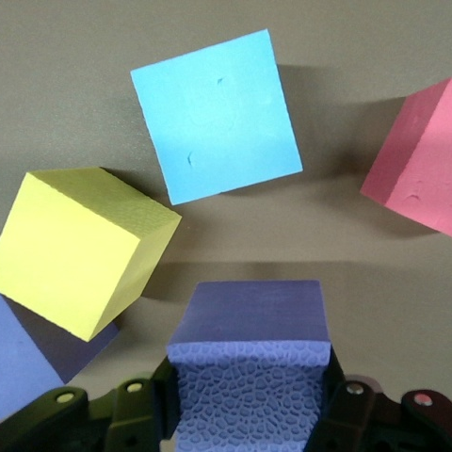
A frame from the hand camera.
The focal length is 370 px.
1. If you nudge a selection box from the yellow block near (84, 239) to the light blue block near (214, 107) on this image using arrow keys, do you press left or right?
Right.
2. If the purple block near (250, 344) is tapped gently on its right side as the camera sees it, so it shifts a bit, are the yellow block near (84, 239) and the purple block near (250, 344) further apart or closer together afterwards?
Closer together.
